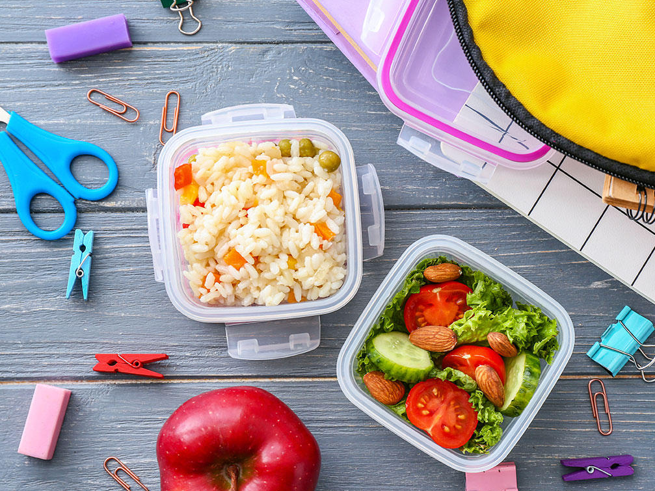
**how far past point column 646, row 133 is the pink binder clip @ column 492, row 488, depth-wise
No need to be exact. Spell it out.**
Fifty-six millimetres

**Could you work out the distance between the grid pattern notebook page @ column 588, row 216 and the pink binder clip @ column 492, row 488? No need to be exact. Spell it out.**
One hundred fifty-two millimetres

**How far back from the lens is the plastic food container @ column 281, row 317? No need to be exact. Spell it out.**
Three hundred twenty-two millimetres

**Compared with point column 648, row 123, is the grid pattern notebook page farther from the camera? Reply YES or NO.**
YES

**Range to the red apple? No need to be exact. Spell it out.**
Three hundred five millimetres

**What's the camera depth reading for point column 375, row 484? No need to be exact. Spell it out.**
Three hundred forty-three millimetres

